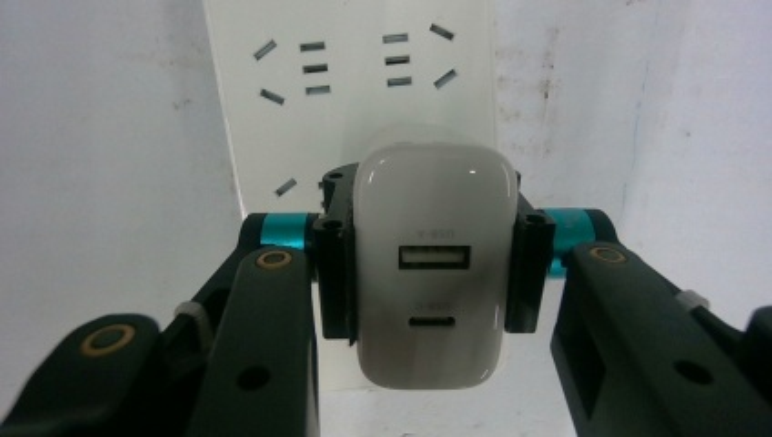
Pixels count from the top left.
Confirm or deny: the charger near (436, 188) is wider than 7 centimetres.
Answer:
nope
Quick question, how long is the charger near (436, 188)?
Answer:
Approximately 6.0 centimetres.
